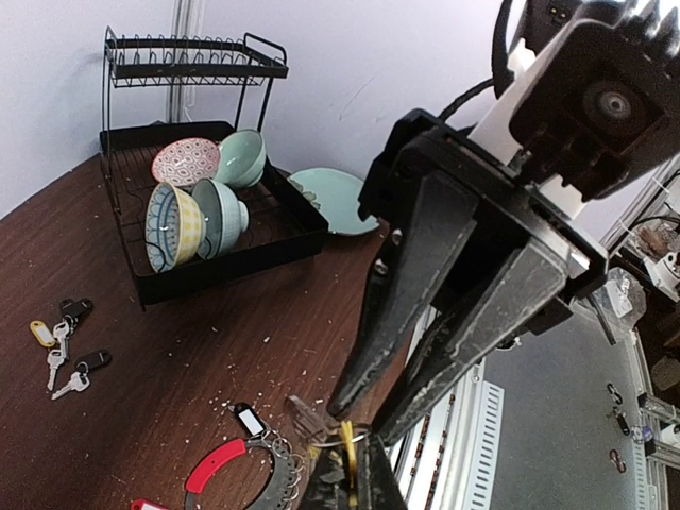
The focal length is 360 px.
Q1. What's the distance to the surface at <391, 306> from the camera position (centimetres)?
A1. 9.9

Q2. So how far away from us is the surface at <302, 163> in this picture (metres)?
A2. 0.765

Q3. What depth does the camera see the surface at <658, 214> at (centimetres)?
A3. 52.2

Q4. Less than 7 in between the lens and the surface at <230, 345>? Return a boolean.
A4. false

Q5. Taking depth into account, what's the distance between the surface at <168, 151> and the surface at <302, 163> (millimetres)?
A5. 309

